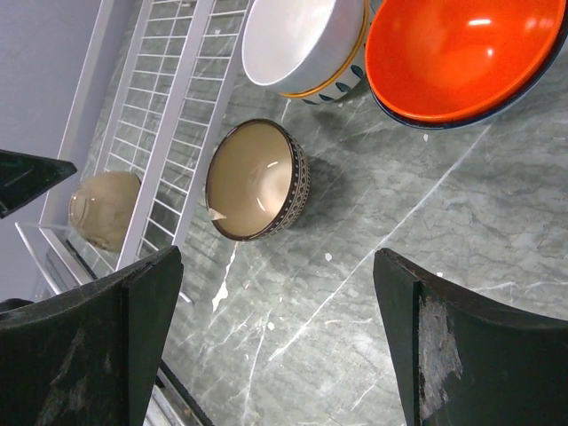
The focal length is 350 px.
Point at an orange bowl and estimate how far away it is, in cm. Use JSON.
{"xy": [445, 59], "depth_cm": 24.2}
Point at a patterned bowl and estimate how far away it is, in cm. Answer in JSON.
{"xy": [350, 74], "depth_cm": 28.6}
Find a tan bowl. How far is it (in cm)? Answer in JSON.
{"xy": [257, 186], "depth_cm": 36.8}
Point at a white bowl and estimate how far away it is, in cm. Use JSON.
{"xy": [298, 42], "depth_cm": 28.6}
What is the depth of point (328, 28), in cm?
24.5
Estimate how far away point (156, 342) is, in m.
0.118
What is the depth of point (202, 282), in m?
0.423
